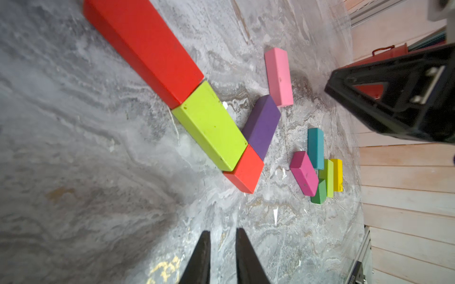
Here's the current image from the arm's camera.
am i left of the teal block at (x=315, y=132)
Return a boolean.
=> True
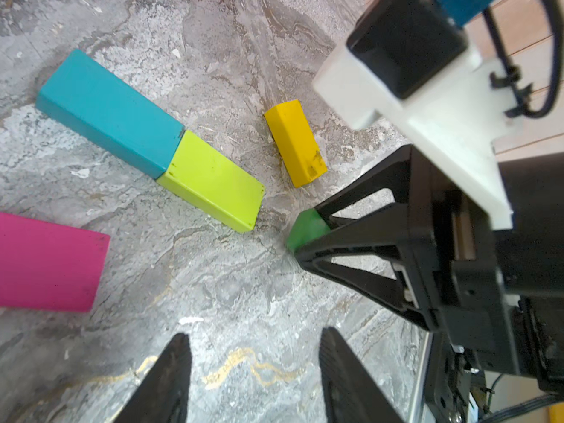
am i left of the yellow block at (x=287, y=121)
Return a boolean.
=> True
